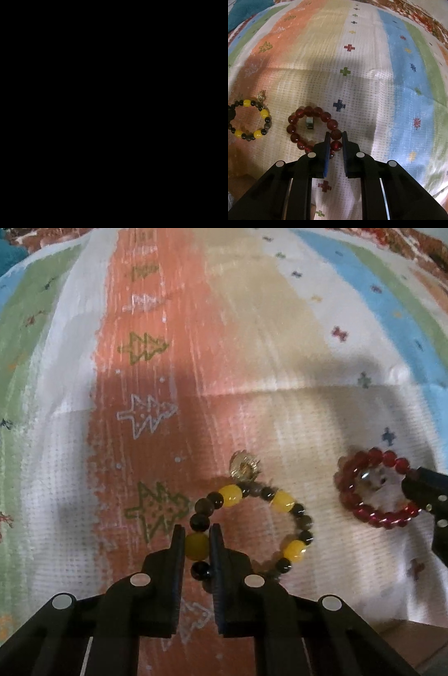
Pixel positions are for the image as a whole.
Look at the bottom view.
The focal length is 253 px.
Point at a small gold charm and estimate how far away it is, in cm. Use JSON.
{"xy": [244, 465], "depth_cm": 16.2}
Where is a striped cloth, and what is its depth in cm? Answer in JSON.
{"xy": [27, 414], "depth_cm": 17.4}
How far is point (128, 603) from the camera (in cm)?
6.7
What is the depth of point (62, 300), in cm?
21.8
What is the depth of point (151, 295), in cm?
21.0
